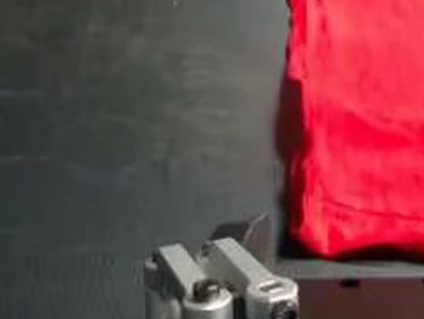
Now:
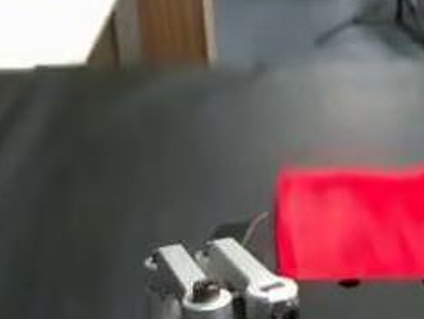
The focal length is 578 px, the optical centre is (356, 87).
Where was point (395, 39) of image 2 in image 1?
out of view
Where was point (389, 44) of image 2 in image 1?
out of view
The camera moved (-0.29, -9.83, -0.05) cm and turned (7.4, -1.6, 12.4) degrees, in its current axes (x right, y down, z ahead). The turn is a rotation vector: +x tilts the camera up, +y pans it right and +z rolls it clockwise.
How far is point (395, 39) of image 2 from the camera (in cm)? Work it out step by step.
In image 1: out of view, so can't triangulate
Depth ~ 261.0 cm
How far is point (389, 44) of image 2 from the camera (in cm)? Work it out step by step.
In image 1: out of view, so can't triangulate
Depth ~ 257.0 cm
